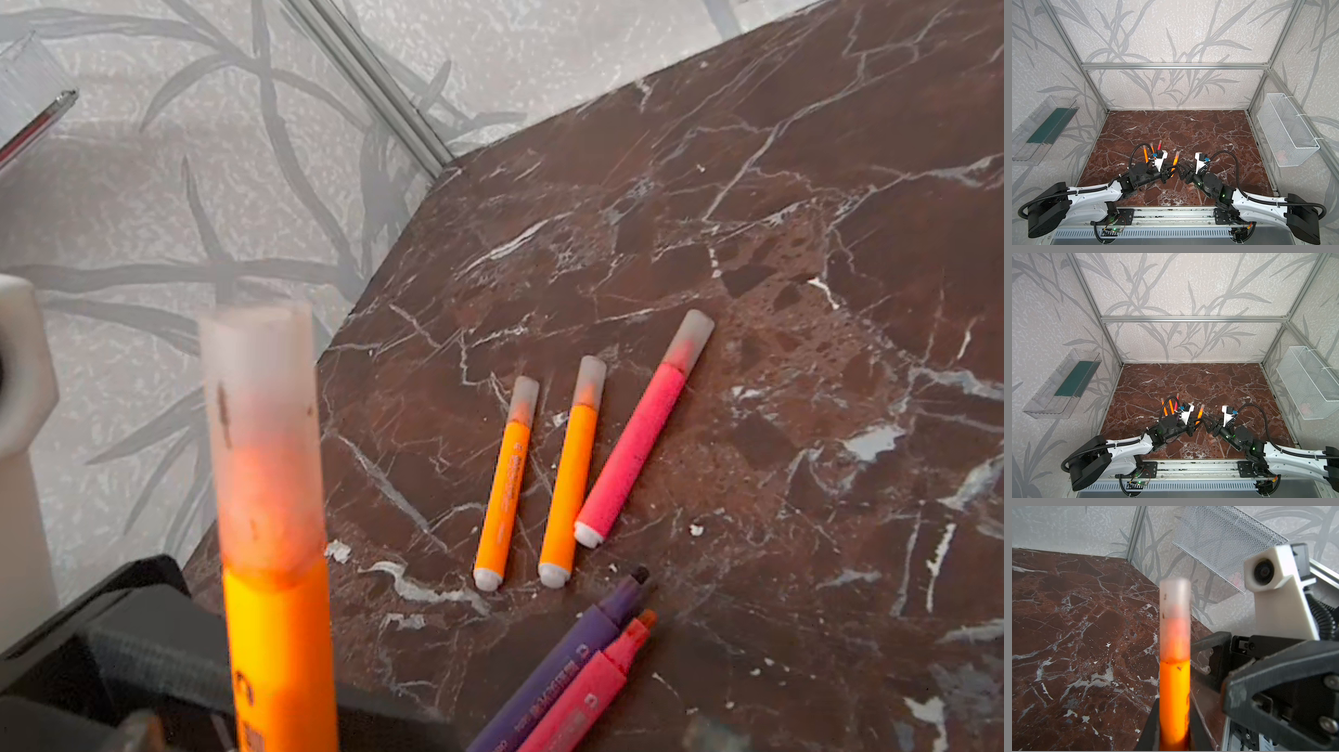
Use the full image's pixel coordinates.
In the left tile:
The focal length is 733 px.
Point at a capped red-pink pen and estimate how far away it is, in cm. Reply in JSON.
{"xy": [634, 442], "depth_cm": 36.7}
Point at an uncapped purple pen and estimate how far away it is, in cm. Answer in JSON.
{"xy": [562, 665], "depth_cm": 31.3}
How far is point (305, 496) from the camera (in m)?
0.105
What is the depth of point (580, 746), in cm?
29.8
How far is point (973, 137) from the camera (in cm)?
36.0
